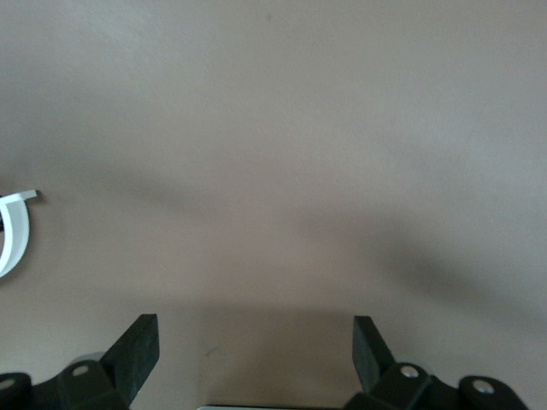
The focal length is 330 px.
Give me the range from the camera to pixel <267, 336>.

40.4 centimetres.

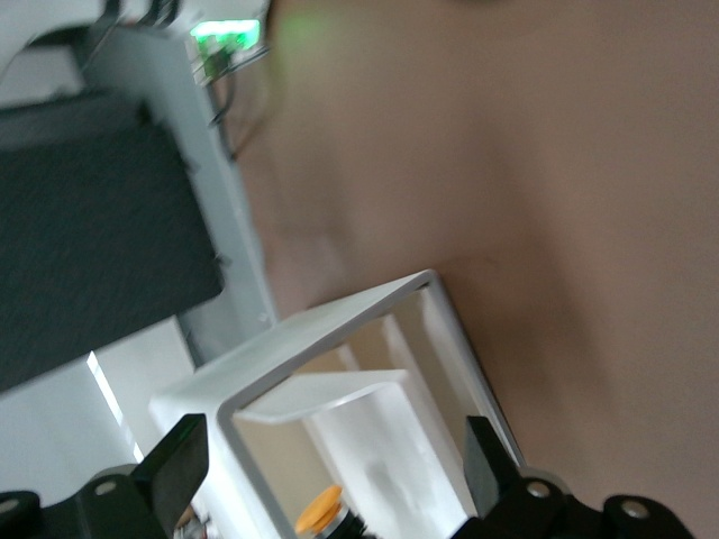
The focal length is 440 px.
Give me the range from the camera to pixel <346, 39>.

48.2 centimetres.

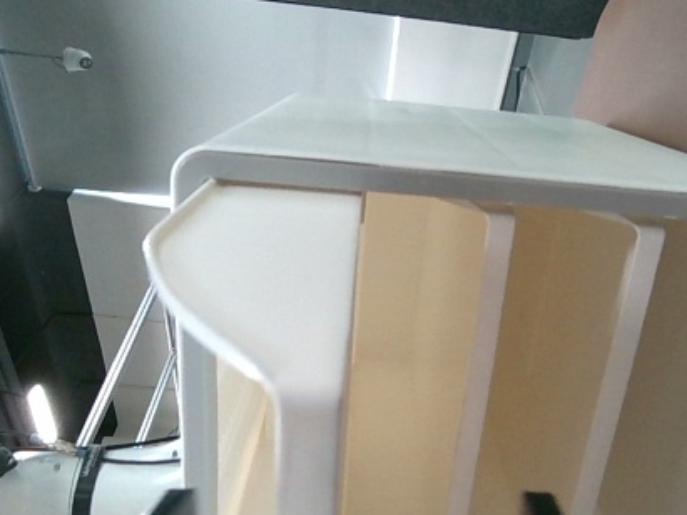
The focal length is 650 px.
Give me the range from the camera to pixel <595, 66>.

63.5 centimetres.

